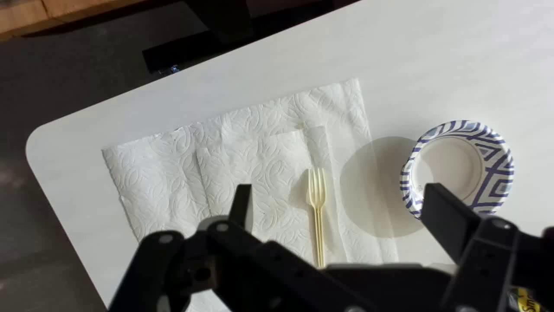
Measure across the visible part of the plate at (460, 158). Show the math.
Physical size ≈ 14.8 cm
Edge pixels: (401, 171), (513, 164)
Size in pixels = √((513 - 401)² + (171 - 164)²) = 112 px
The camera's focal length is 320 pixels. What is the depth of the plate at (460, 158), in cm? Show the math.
Distance from the camera = focal length · physical size / size in pixels = 320 · 14.8 / 112 = 42.3 cm
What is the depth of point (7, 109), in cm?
113.4
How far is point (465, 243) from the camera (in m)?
0.127
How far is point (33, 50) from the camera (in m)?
1.102
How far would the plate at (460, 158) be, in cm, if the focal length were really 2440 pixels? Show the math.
Distance from the camera = focal length · physical size / size in pixels = 2440 · 14.8 / 112 = 322.4 cm
